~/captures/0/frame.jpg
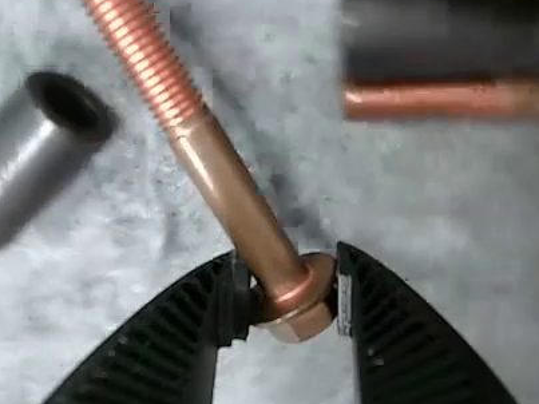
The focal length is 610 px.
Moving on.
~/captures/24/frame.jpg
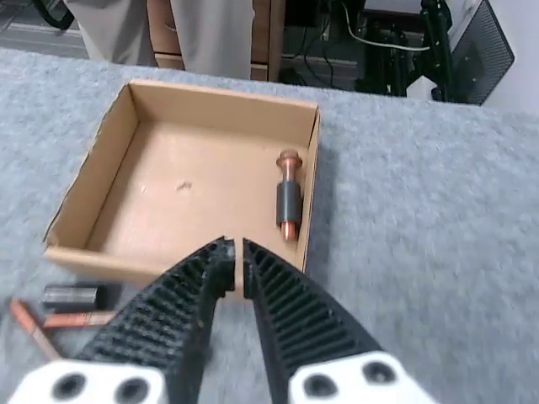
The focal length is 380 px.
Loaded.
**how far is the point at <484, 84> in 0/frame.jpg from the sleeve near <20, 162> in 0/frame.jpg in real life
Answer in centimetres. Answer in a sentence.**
It comes to 9.4 cm.

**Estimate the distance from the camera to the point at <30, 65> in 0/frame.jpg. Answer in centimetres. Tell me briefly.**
12.1 cm or so.

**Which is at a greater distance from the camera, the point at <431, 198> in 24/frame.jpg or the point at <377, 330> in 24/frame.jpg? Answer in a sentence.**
My answer is the point at <431, 198> in 24/frame.jpg.

